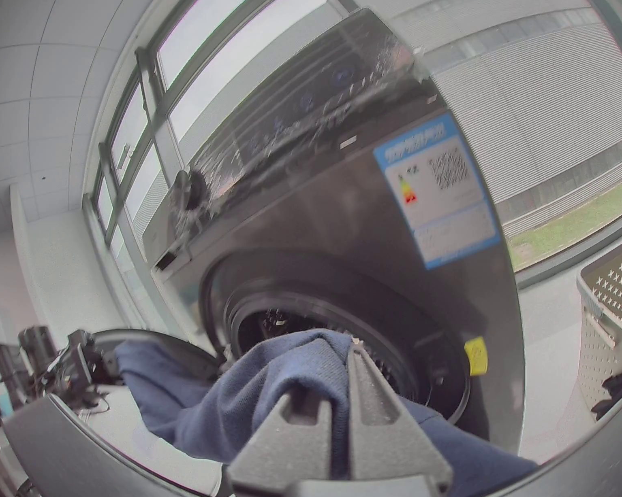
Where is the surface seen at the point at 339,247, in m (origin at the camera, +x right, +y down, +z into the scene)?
(0.026, 0.000, 0.194)

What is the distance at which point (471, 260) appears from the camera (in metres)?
0.14

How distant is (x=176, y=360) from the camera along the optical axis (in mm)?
341

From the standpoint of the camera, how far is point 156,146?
1268 mm

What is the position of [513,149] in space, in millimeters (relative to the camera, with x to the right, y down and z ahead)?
(814, -394, 563)

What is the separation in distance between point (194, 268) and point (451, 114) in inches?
15.02

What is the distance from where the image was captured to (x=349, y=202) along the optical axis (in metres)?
0.17

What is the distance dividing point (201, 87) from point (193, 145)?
409 mm

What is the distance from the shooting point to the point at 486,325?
0.498 ft

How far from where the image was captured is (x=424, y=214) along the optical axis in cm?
14.8

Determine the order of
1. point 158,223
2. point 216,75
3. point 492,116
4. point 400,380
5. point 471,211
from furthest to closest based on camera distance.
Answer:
point 216,75 > point 492,116 > point 158,223 > point 400,380 > point 471,211

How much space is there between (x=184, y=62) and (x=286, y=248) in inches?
75.86

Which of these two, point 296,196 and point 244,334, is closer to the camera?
point 296,196

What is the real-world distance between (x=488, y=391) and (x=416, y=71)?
13.25 inches

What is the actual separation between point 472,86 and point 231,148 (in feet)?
3.18

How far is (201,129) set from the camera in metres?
1.22

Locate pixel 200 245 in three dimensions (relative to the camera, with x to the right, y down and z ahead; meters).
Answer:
(-0.158, -0.003, 0.288)

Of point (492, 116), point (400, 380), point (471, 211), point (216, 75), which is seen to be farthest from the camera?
point (216, 75)

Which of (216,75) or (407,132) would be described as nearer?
(407,132)

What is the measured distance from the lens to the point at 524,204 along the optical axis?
23.98 inches

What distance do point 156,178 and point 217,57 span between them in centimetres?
111.8

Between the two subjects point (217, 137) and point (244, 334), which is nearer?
point (217, 137)

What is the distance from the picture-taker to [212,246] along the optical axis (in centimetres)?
27.7
